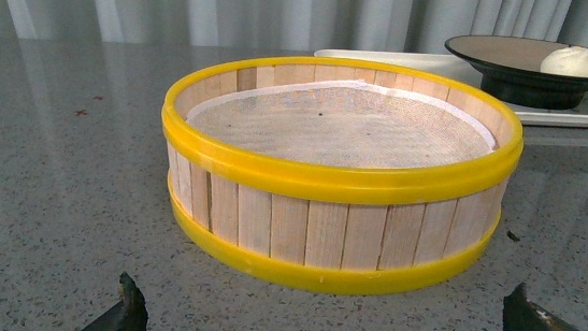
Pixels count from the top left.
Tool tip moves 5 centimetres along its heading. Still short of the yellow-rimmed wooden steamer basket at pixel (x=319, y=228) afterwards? yes
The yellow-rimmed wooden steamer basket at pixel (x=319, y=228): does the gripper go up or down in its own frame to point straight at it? down
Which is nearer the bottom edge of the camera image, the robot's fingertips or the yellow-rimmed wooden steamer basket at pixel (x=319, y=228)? the robot's fingertips
